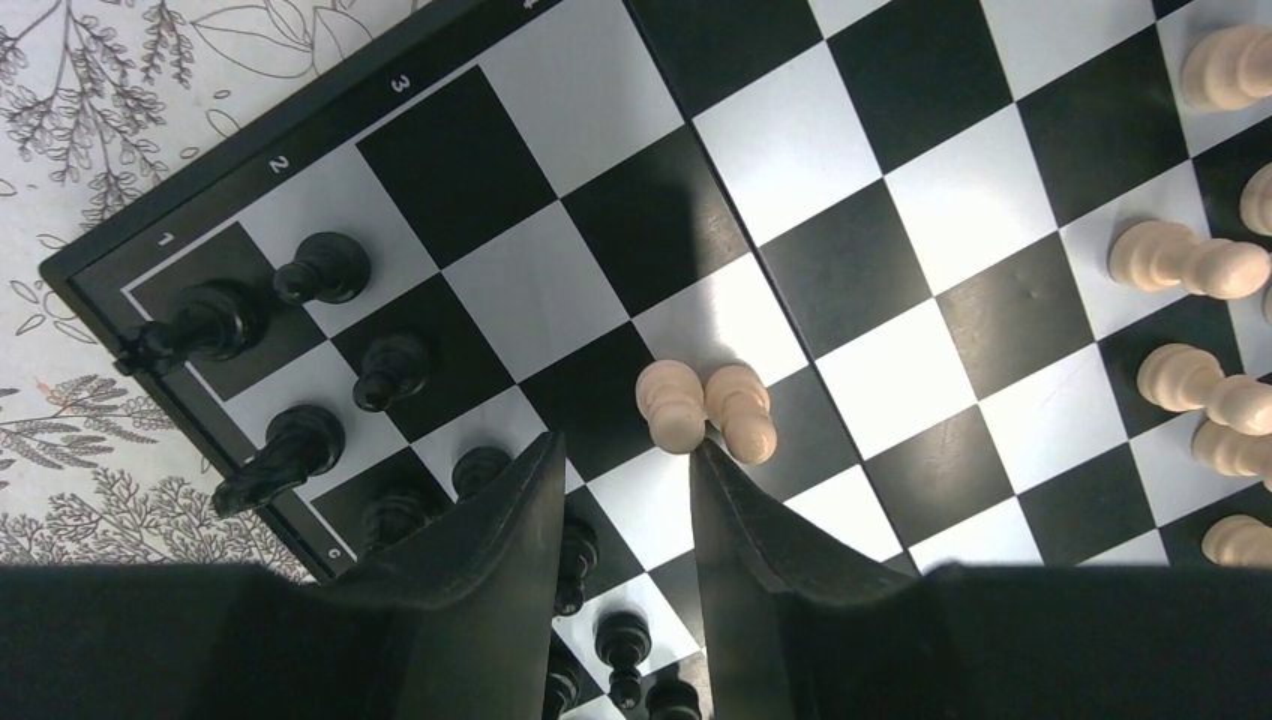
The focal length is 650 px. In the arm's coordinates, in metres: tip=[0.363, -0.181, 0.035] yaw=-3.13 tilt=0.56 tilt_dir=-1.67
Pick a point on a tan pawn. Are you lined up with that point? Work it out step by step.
Tan pawn: pixel (740, 405)
Spot straight below the gripper: (627, 428)
Error right in the picture ≈ 0.024 m
Error up in the picture ≈ 0.011 m
Picture right, in the arm's axes = (cos(yaw), sin(yaw)) = (cos(-3.13), sin(-3.13)) = (-1.000, -0.012)
Picture up, in the arm's axes = (-sin(yaw), cos(yaw)) = (0.012, -1.000)
Move = error right · picture right + error up · picture up = 0.024 · (-1.000, -0.012) + 0.011 · (0.012, -1.000) = (-0.024, -0.011) m
Goal = tip + move = (0.363, -0.181) + (-0.024, -0.011) = (0.339, -0.192) m
Length of the move = √((-0.024)² + (-0.011)²) = 0.026 m
Lined up (within 0.02 m)? 0.026 ≥ 0.02, so no
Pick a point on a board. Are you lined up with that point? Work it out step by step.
Board: pixel (806, 188)
Spot straight below the gripper: (627, 428)
Error right in the picture ≈ 0.040 m
Error up in the picture ≈ 0.058 m
Picture right, in the arm's axes = (cos(yaw), sin(yaw)) = (cos(-3.13), sin(-3.13)) = (-1.000, -0.012)
Picture up, in the arm's axes = (-sin(yaw), cos(yaw)) = (0.012, -1.000)
Move = error right · picture right + error up · picture up = 0.040 · (-1.000, -0.012) + 0.058 · (0.012, -1.000) = (-0.039, -0.058) m
Goal = tip + move = (0.363, -0.181) + (-0.039, -0.058) = (0.324, -0.239) m
Length of the move = √((-0.039)² + (-0.058)²) = 0.070 m
Lined up (within 0.02 m)? 0.070 ≥ 0.02, so no
